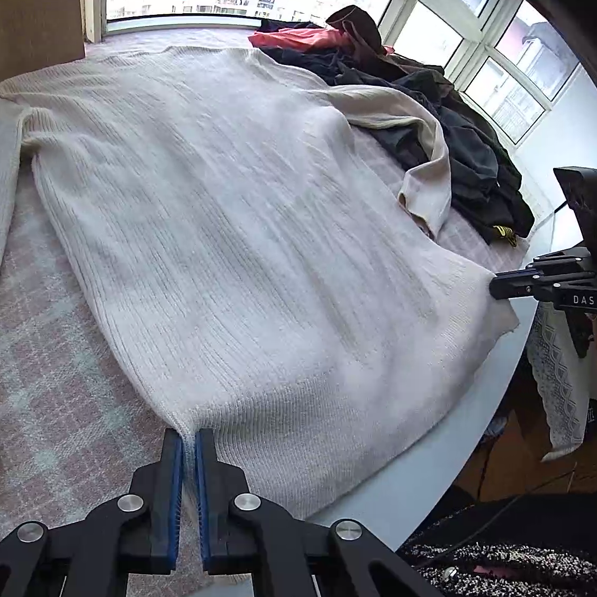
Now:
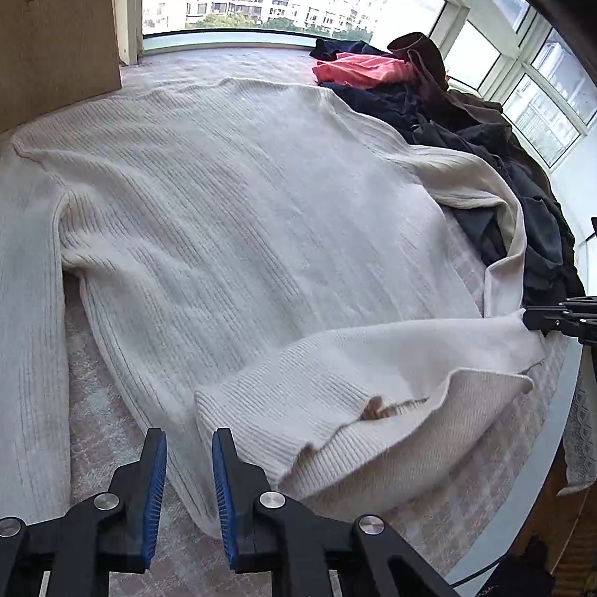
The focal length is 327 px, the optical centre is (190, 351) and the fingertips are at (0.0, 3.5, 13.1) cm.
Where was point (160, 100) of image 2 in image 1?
[113, 62]
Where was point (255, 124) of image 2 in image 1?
[186, 72]
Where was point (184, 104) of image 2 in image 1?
[131, 63]
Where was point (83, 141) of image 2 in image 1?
[48, 86]
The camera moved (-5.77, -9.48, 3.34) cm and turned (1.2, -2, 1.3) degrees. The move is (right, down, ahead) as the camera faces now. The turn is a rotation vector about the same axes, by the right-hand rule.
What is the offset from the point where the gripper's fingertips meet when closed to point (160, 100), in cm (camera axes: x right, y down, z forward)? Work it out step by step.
Match in image 1: (113, 62)
Lens distortion: too large to triangulate
Depth ≈ 21.4 cm
Right of the camera ≈ -2.6 cm
Down from the camera ≈ -21.2 cm
Offset = (right, down, depth) − fingertips = (-2.6, -21.2, 21.4) − (0.0, 3.5, 13.1) = (-2.6, -24.7, 8.3) cm
Between the fingers? no
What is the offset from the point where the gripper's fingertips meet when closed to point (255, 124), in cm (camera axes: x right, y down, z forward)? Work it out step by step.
Match in image 1: (186, 72)
Lens distortion: too large to triangulate
Depth ≈ 20.9 cm
Right of the camera ≈ 5.1 cm
Down from the camera ≈ -18.0 cm
Offset = (right, down, depth) − fingertips = (5.1, -18.0, 20.9) − (0.0, 3.5, 13.1) = (5.1, -21.5, 7.8) cm
Between the fingers? no
